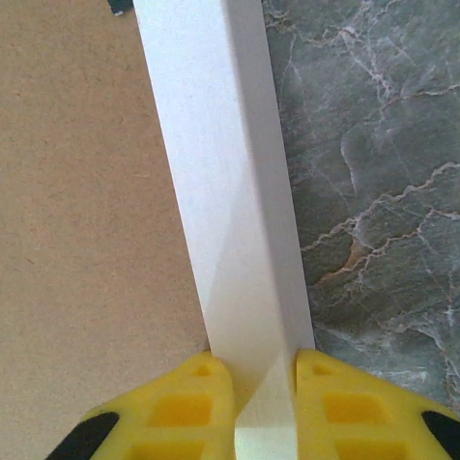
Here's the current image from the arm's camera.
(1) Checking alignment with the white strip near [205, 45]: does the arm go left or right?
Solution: Left
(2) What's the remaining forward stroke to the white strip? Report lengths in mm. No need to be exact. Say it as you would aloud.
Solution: Thirteen millimetres
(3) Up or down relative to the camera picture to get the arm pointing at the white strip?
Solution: Up
